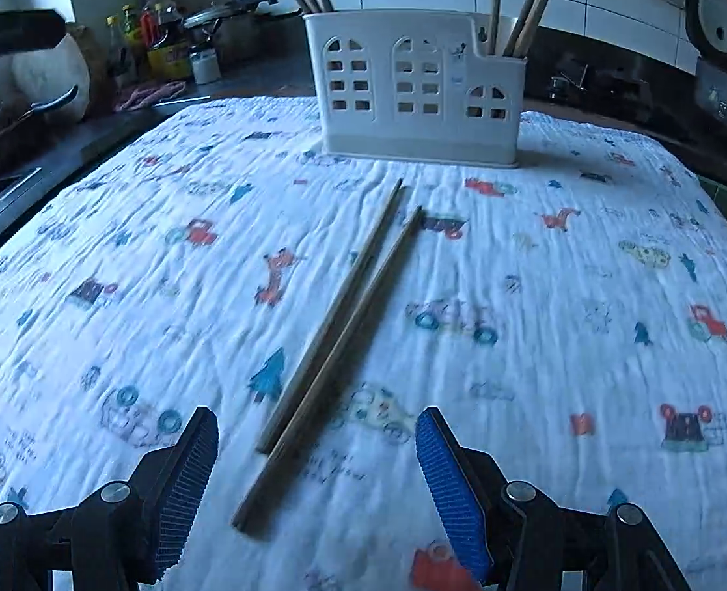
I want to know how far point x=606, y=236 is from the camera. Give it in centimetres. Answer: 27 centimetres.
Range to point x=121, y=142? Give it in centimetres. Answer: 68 centimetres.
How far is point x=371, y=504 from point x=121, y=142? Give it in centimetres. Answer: 83 centimetres.
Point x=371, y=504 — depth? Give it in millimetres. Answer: 138 millimetres.
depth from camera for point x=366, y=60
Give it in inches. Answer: 12 inches.
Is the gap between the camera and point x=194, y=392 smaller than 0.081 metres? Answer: No.
